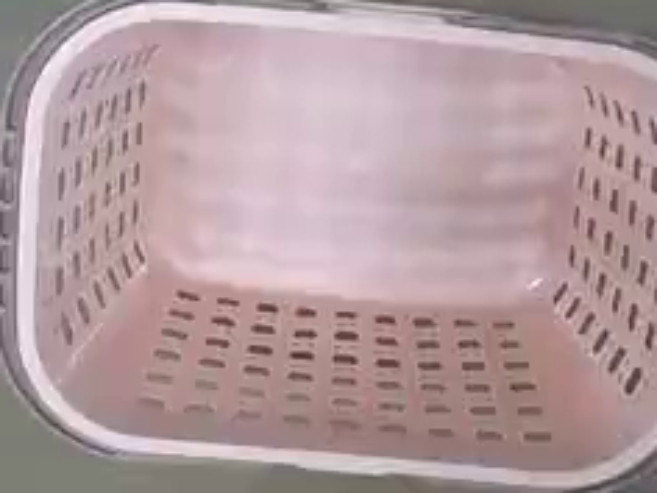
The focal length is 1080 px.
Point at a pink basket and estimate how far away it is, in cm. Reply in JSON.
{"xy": [315, 235], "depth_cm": 61.3}
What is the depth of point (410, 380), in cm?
54.0
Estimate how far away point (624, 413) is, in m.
0.48
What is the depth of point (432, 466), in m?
0.47
